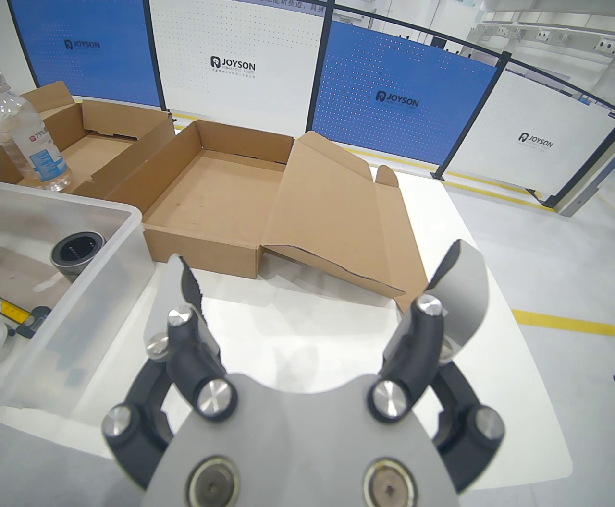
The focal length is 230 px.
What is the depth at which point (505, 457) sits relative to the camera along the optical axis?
0.714ft

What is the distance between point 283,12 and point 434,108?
4.904ft

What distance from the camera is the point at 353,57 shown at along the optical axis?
1844 mm

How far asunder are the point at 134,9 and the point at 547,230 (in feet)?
13.718

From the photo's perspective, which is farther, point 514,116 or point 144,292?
point 514,116

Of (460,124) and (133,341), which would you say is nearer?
(133,341)

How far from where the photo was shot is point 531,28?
193.8cm

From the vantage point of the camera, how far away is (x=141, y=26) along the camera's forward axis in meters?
1.777

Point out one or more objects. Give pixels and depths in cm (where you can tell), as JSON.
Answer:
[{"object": "bin", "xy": [72, 269], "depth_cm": 21.1}, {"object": "bottle", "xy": [29, 138]}]

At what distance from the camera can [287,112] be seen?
2228mm

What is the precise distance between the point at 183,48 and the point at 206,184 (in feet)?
7.703

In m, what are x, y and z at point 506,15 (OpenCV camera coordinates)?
(2.011, -2.314, 2.014)

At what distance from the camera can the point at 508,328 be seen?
32.9 cm

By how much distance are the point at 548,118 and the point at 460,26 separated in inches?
46.97

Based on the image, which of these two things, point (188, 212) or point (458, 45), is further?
point (458, 45)

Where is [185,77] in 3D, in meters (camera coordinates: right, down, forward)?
(-1.142, -1.566, 2.065)

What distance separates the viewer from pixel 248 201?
42.1cm

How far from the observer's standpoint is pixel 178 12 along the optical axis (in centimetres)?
170.7
